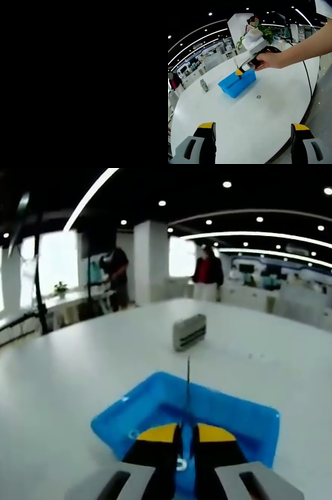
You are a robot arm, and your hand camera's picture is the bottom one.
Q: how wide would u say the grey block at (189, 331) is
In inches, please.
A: 2.7 in
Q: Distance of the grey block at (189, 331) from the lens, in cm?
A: 38.7 cm
